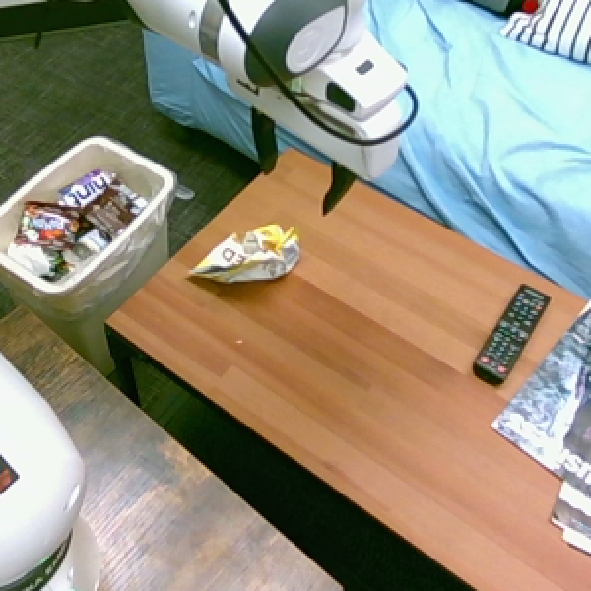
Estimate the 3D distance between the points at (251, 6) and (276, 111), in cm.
22.8
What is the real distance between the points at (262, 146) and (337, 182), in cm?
10.7
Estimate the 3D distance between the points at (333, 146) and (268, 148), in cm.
11.4
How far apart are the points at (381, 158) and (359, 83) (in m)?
0.080
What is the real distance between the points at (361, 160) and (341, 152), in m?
0.024
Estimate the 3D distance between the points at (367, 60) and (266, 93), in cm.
12.6
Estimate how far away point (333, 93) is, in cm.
67.0
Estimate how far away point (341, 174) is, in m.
0.759
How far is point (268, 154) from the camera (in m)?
0.839
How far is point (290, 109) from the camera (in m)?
0.753
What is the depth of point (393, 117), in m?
0.687
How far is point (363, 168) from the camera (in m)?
0.716
